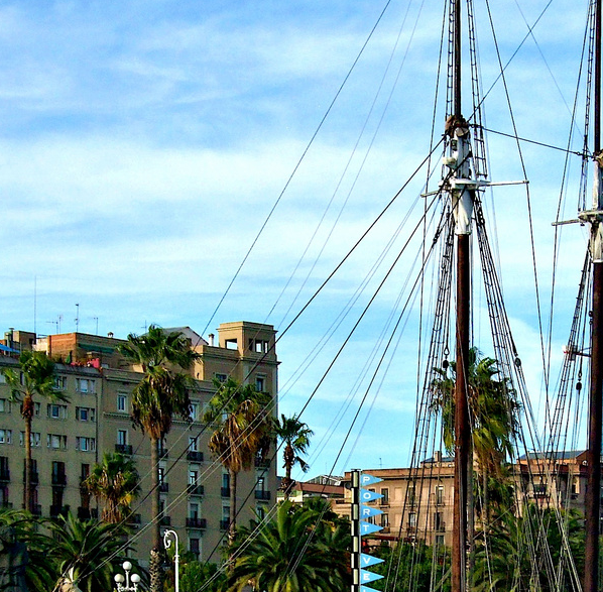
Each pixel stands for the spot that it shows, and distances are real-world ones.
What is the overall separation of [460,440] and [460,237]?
6770 millimetres

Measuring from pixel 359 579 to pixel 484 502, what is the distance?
12.6 meters

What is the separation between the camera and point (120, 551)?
49180mm

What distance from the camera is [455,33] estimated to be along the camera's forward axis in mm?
56332

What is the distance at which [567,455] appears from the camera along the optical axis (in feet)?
250

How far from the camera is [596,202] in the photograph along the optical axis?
66499 mm

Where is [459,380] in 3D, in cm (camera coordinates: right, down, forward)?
(519, 278, 5541)

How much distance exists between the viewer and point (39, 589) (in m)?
78.7

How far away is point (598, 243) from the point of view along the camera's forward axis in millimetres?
66091

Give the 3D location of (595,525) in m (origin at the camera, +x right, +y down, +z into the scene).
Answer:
(10.84, 8.48, 61.93)

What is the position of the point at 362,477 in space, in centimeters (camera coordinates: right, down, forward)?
(184, 546, 5074)

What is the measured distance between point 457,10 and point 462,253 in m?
8.11

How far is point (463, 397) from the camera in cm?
5555

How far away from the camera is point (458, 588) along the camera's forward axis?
5329cm

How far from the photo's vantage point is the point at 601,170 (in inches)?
2626
